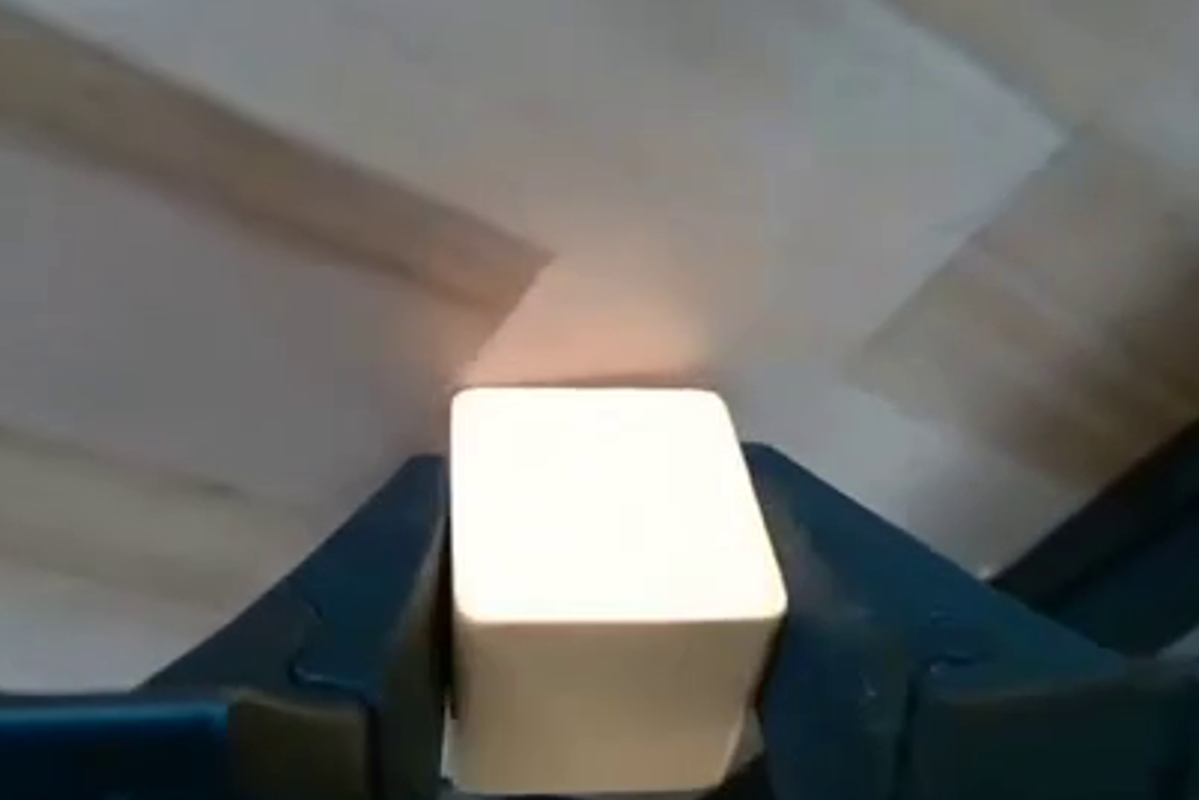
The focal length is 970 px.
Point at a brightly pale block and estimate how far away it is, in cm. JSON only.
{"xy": [618, 604], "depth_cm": 8.3}
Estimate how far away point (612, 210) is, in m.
0.092
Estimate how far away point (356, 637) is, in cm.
6.6
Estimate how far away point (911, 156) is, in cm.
9.2
